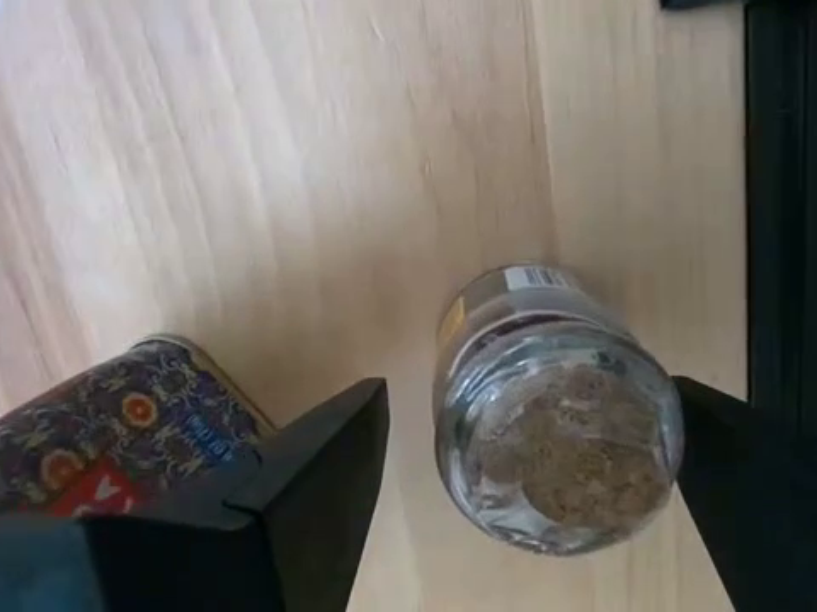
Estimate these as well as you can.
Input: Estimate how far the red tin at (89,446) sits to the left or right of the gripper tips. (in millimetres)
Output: Left by 76 millimetres.
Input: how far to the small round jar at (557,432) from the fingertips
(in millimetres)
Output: Around 28 millimetres.
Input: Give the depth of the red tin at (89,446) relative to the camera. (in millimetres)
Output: Around 96 millimetres.
